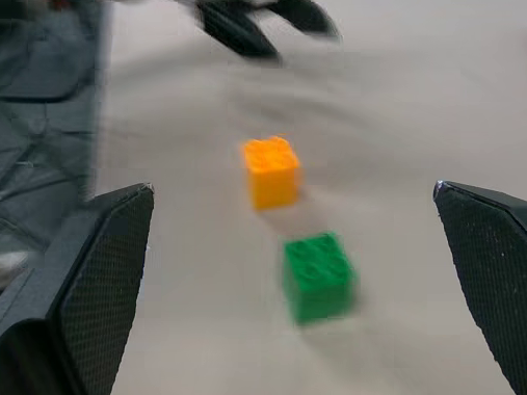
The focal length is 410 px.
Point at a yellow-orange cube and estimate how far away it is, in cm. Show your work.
Location: (271, 161)
Opposite edges: (268, 140), (279, 206)
Apparent size = √((279 - 268)² + (206 - 140)²) = 67 px
Real size ≈ 4.6 cm
Depth = focal length · real size / apparent size = 410 · 4.6 / 67 = 28.1 cm
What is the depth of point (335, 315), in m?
0.218
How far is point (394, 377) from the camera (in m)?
0.191
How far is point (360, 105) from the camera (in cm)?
38.6
